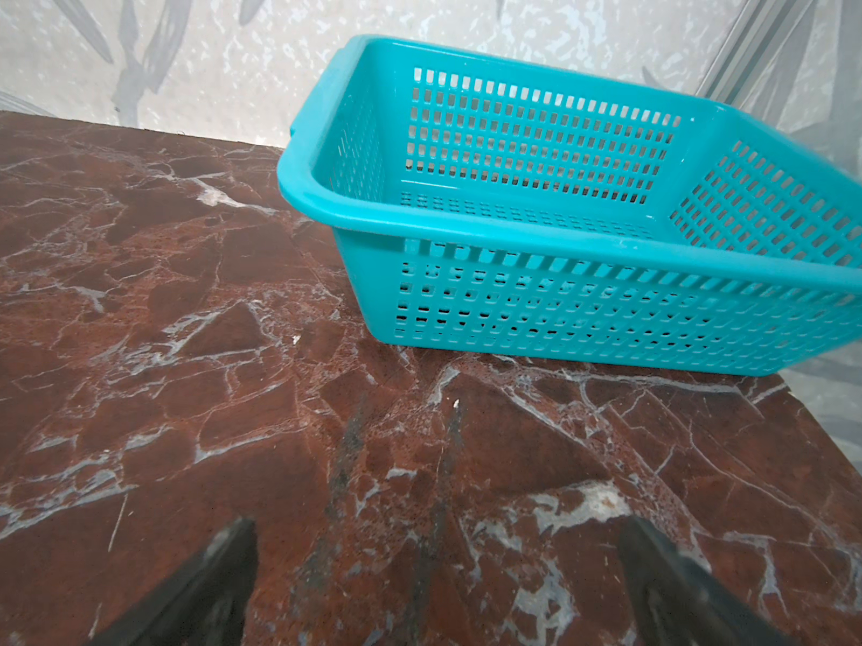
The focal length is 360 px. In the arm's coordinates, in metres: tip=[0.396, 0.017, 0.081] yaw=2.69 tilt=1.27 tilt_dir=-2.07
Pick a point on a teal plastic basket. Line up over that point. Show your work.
Teal plastic basket: at (556, 213)
Where the gripper would land: (404, 599)
Error right in the picture ≈ 0.136 m
Error up in the picture ≈ 0.299 m
Picture right, in the arm's axes = (cos(yaw), sin(yaw)) = (cos(2.69), sin(2.69)) = (-0.900, 0.436)
Picture up, in the arm's axes = (-sin(yaw), cos(yaw)) = (-0.436, -0.900)
Move = error right * picture right + error up * picture up = 0.136 * (-0.900, 0.436) + 0.299 * (-0.436, -0.900) = (-0.253, -0.210) m
Goal = tip + move = (0.396, 0.017) + (-0.253, -0.210) = (0.143, -0.193) m
Distance to move = sqrt((-0.253)^2 + (-0.210)^2) = 0.329 m
Lined up already (within 0.02 m)? 0.329 >= 0.02, so no
